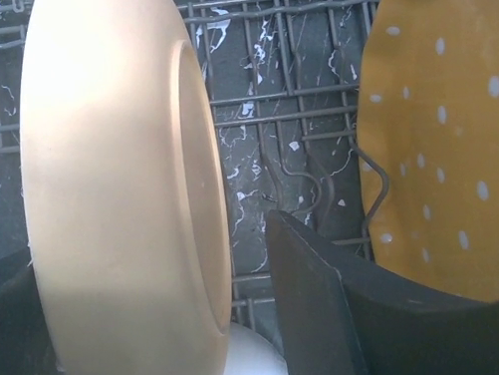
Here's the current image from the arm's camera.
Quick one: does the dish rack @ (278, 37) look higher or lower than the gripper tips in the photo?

higher

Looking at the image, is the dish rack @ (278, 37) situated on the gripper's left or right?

right

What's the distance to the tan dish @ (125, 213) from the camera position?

9.3 centimeters

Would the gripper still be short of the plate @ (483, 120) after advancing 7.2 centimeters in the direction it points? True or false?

false

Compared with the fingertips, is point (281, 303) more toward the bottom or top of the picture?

bottom

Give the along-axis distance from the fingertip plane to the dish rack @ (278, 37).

17.5 centimeters

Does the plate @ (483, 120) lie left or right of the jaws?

right

